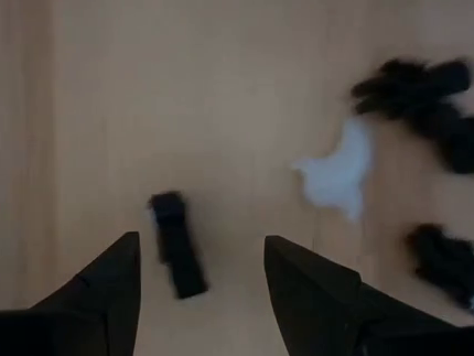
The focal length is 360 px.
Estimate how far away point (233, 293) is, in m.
0.123
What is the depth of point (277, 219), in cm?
12.2
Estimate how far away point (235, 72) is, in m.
0.121
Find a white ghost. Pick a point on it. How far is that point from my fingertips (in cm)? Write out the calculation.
Where the fingertips would meet: at (222, 255), depth ~ 11.0 cm
White ghost: at (332, 173), depth ~ 12.0 cm
Forward = object depth - fingertip depth = 12.0 - 11.0 = 1.0 cm
Right of the fingertips ~ 3.8 cm
Down from the fingertips ~ -2.6 cm
Distance = sqrt(forward**2 + right**2 + down**2) = sqrt(1.0**2 + 3.8**2 + (-2.6)**2) = 4.7 cm
